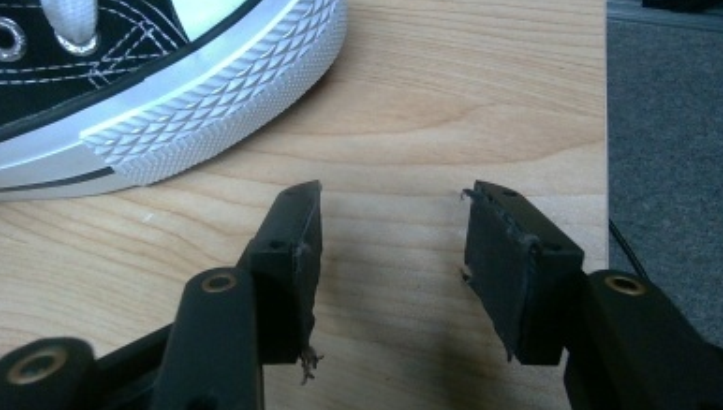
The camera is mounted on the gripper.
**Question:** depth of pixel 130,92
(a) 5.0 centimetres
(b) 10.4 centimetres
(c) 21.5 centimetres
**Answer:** b

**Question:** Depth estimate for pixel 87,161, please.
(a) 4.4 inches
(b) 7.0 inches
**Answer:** a

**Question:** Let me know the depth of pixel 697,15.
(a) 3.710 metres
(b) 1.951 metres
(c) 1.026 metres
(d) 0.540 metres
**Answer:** c

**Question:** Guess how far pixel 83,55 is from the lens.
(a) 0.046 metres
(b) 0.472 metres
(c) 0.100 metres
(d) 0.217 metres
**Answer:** c

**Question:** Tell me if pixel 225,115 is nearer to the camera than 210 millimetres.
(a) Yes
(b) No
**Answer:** a

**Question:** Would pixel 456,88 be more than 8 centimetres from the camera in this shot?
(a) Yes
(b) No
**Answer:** a

